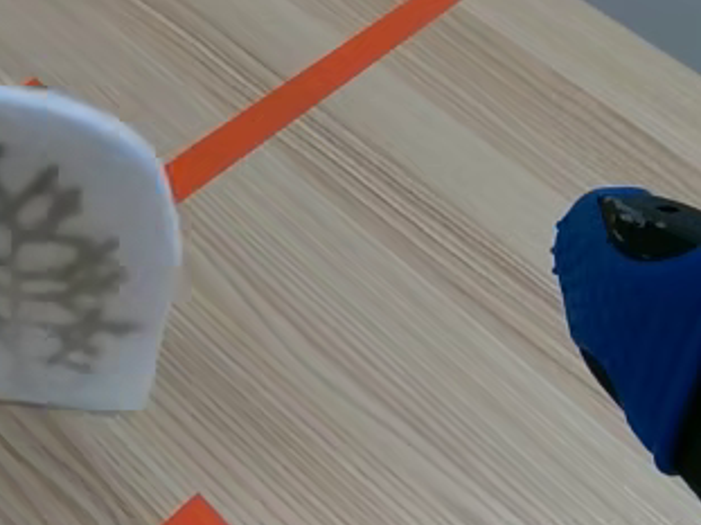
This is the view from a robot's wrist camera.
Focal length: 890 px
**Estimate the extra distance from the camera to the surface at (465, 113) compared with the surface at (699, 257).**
The surface at (465, 113) sits 36.9 cm further back.

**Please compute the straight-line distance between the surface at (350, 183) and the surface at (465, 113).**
They're about 8.4 cm apart.

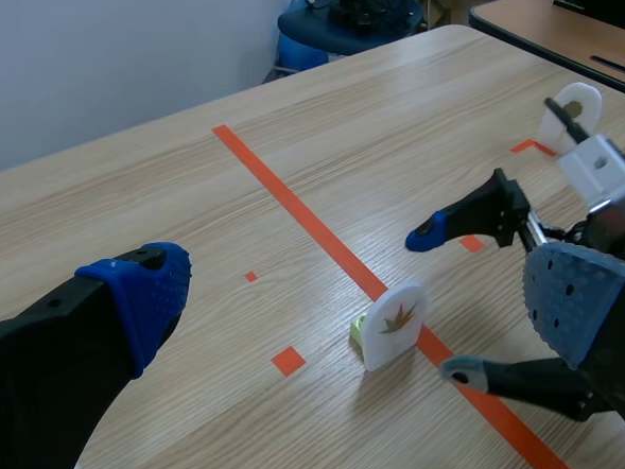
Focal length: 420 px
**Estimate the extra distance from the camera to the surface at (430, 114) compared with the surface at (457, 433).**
The surface at (430, 114) sits 28.0 cm further back.

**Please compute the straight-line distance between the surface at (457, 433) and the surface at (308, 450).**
They're about 10.7 cm apart.

